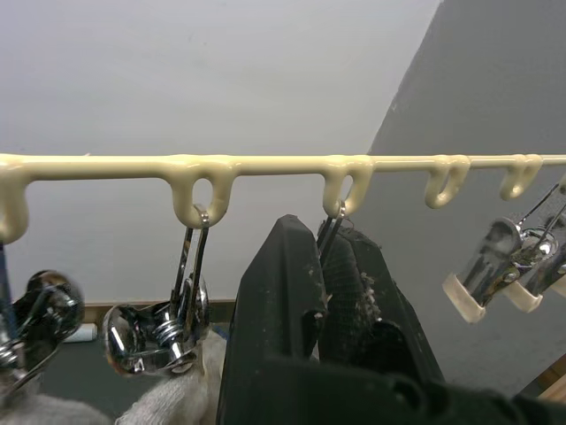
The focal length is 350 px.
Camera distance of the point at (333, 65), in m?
Around 0.69 m.

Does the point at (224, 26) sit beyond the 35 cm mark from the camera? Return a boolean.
True

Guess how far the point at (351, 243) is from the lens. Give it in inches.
3 in.

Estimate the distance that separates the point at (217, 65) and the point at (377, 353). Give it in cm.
Straight line: 61 cm.

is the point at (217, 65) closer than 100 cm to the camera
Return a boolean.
True

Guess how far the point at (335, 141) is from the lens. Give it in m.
The camera is 0.80 m from the point at (335, 141).

